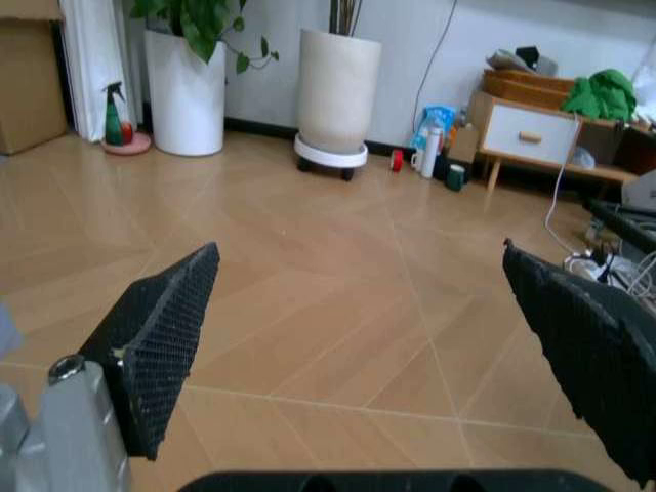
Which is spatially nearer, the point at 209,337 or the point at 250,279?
the point at 209,337

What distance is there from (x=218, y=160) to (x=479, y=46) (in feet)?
5.151

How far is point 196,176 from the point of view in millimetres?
1477

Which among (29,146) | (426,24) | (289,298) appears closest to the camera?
(289,298)

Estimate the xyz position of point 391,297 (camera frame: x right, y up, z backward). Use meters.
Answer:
(0.200, -0.114, -1.013)

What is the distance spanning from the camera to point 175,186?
1387 mm

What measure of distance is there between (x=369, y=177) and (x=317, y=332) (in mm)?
1080

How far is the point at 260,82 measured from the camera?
6.657 ft

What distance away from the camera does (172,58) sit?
4.878 ft

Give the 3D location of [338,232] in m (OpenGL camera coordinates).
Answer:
(0.051, 0.045, -1.278)

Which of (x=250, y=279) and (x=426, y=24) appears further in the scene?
(x=426, y=24)

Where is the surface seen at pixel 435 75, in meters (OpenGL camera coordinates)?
(0.660, 0.779, -1.990)

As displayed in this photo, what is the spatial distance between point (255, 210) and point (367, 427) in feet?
2.743

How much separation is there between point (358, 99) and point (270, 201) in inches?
22.38

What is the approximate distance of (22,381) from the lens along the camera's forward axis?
63.7 centimetres

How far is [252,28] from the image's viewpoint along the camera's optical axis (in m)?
1.930

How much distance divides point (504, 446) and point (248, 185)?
1.205 metres

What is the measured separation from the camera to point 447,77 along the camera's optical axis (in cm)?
199.5

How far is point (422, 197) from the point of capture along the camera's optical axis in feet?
5.516

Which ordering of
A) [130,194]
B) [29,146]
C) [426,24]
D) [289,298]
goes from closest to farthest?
[289,298], [130,194], [29,146], [426,24]

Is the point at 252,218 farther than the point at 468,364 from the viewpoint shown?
Yes

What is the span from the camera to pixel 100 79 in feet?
5.050

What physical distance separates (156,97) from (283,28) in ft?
2.586
